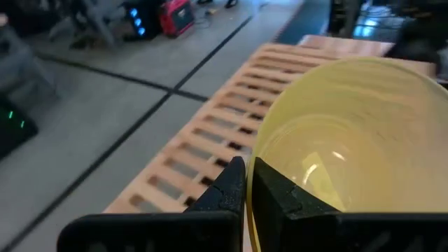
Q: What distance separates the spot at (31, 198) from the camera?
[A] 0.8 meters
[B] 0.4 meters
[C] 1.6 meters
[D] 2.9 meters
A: [C] 1.6 meters
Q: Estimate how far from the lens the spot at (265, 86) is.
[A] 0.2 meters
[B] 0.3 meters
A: [B] 0.3 meters
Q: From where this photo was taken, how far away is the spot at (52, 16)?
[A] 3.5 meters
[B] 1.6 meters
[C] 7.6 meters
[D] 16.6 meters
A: [A] 3.5 meters
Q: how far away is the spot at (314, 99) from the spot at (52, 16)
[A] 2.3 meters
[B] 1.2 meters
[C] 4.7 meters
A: [C] 4.7 meters
